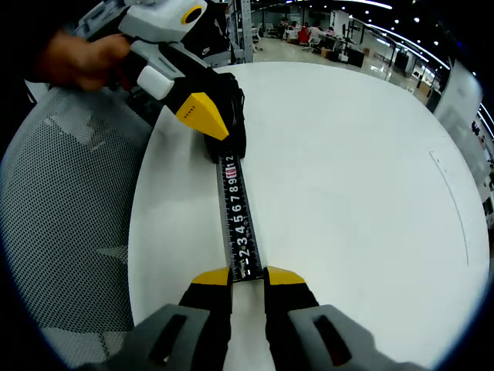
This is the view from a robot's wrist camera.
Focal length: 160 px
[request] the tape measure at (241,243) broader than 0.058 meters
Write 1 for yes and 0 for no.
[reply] 0
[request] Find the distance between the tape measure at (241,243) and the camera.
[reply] Roughly 0.124 meters.
